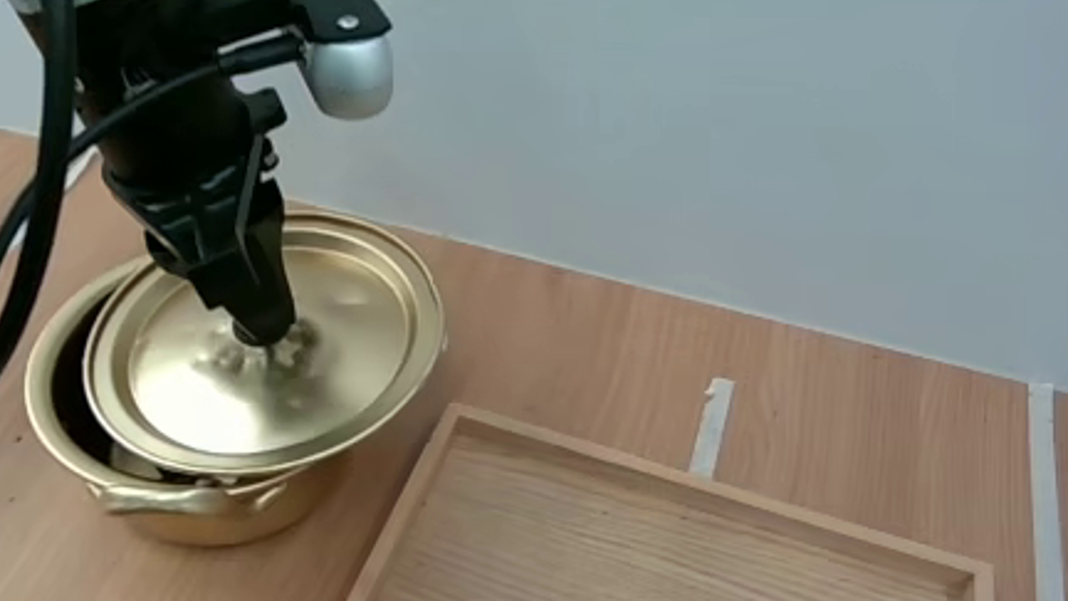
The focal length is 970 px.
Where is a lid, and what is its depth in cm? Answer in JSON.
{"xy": [199, 401], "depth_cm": 42.9}
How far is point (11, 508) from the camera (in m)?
0.484
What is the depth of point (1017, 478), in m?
0.488
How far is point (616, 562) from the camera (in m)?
0.450
